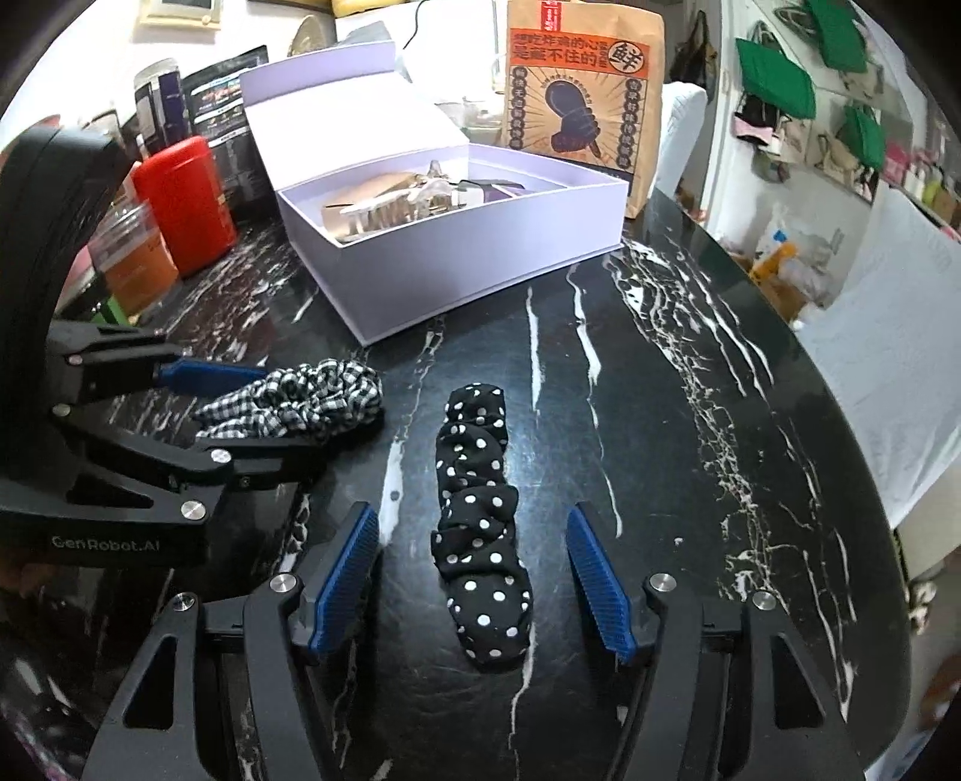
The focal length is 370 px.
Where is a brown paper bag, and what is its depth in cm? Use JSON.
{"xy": [585, 118], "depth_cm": 25.7}
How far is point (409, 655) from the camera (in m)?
0.096
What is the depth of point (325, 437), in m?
0.143
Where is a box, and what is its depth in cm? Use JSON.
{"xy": [331, 118], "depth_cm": 30.3}
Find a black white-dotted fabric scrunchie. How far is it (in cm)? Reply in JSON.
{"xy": [482, 571], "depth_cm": 9.6}
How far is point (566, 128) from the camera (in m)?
0.274
